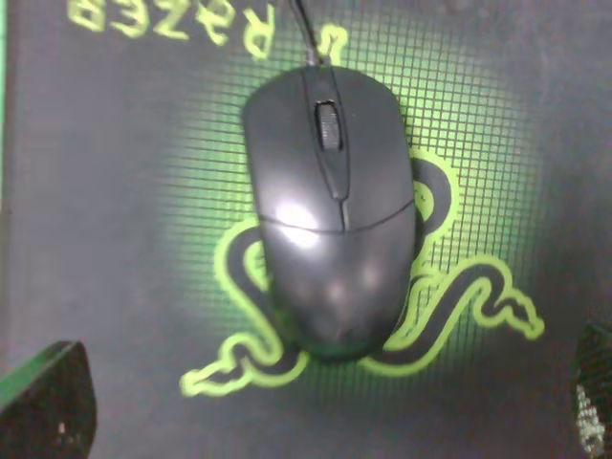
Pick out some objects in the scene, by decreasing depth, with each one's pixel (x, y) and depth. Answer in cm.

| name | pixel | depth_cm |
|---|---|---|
| black green mouse pad | [134, 231] | 22.4 |
| black computer mouse | [329, 163] | 20.2 |

